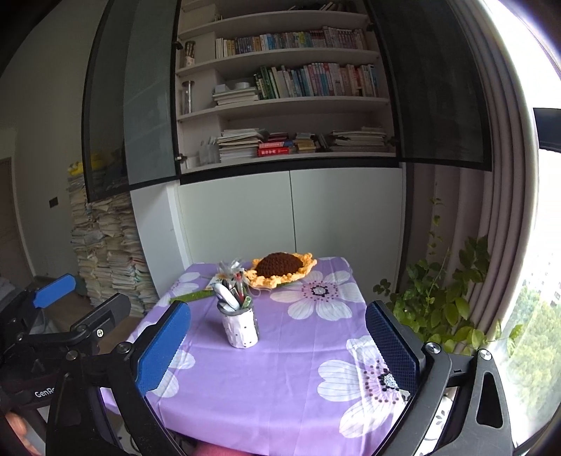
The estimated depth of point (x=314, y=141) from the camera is 38.9 in.
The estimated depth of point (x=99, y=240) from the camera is 42.4 in.
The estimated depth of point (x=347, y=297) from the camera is 21.1 in.
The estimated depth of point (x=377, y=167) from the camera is 33.8 in.
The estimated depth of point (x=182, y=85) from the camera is 31.3 in.
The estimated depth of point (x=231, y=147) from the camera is 35.4 in.
